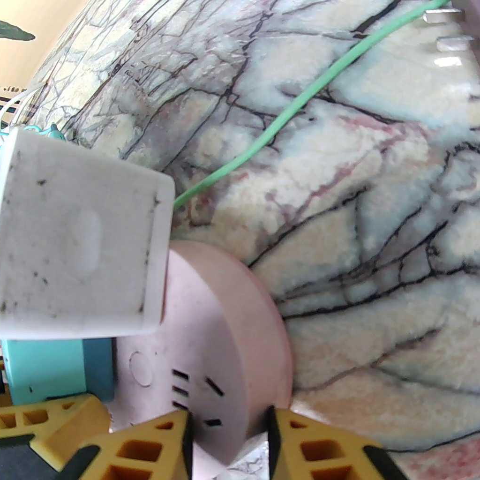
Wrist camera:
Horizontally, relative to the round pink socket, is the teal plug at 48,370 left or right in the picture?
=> left
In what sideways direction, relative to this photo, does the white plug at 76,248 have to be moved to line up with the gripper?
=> right
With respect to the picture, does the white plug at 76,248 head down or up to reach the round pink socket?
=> down
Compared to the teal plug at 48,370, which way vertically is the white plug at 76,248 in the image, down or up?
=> up
